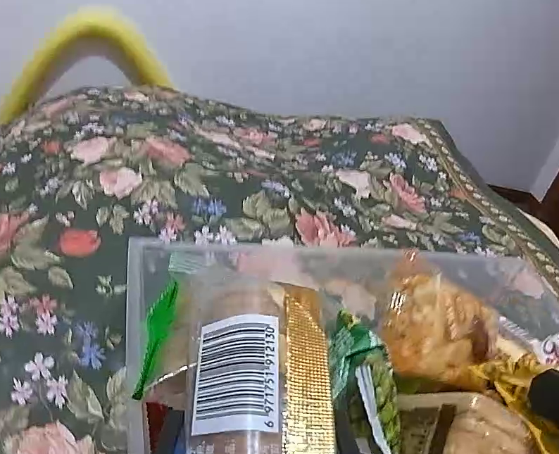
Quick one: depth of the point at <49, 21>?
99.7 centimetres.
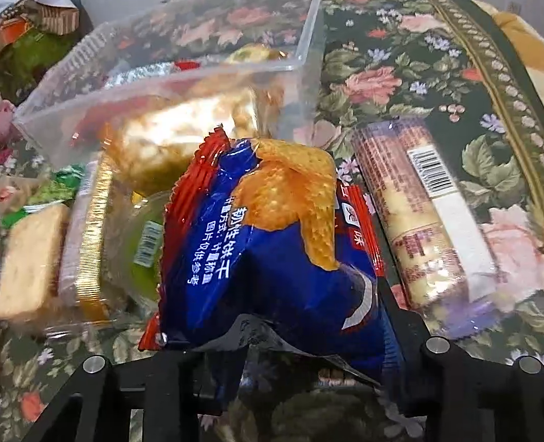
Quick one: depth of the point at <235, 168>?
9.7 centimetres.
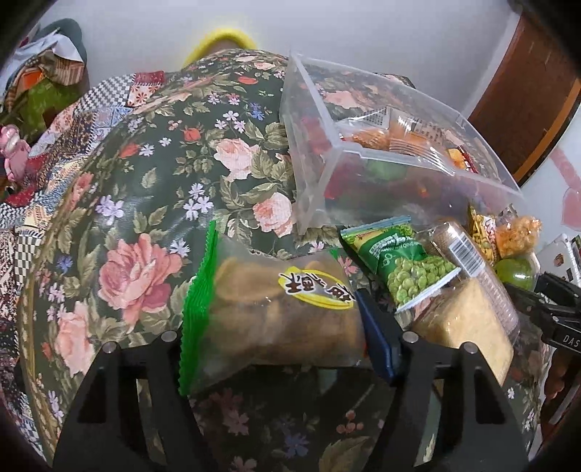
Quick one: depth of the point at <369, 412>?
8.7 centimetres.
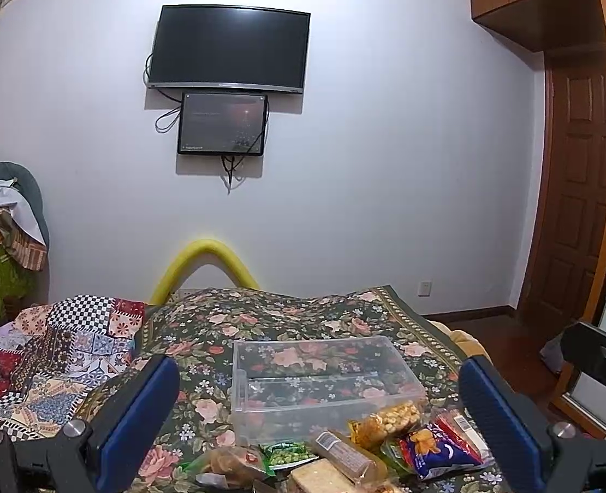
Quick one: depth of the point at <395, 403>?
38.7 centimetres.
